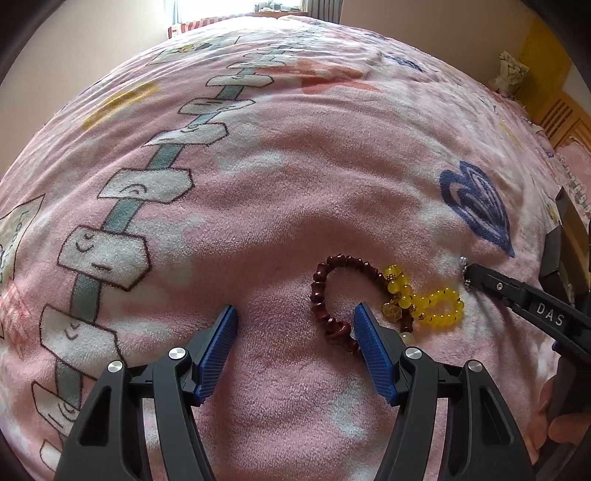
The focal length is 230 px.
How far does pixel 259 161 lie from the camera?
0.499 ft

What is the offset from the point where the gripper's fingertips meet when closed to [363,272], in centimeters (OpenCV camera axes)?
(4.2, -2.4, 0.1)

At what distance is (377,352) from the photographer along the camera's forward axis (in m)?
0.083

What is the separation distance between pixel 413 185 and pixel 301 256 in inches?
4.61

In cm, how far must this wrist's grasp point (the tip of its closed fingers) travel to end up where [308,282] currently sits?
2.3

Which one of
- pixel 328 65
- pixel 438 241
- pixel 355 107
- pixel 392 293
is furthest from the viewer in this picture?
pixel 328 65

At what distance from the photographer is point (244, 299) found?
114mm

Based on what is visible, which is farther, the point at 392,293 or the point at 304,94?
the point at 304,94

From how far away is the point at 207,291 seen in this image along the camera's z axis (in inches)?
4.40

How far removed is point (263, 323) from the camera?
11.2cm

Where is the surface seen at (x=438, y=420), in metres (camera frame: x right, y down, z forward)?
(0.088, 0.100, 0.090)

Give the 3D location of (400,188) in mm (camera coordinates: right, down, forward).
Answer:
(84, -52, 160)

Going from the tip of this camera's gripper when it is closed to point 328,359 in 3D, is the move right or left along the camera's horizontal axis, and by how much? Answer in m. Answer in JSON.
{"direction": "right", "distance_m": 0.018}

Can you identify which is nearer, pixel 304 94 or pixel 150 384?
pixel 150 384

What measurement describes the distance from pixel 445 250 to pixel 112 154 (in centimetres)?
30.6

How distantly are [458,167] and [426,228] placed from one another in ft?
0.387

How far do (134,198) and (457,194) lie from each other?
0.887 feet

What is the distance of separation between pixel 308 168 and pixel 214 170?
0.067 metres

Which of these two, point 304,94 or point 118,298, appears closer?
point 118,298

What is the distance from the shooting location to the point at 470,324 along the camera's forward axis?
12.3 cm

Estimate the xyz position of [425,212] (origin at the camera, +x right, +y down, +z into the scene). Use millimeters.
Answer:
(103, -33, 155)

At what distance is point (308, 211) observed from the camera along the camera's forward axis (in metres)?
0.139

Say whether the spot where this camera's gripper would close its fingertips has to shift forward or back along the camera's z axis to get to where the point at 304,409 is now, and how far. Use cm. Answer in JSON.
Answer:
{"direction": "back", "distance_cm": 3.5}

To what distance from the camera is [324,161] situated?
0.533ft

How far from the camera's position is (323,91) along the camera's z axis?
8.36 inches

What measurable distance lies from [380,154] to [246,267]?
144 millimetres

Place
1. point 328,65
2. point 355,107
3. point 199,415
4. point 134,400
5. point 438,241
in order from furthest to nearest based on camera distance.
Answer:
1. point 328,65
2. point 355,107
3. point 438,241
4. point 199,415
5. point 134,400
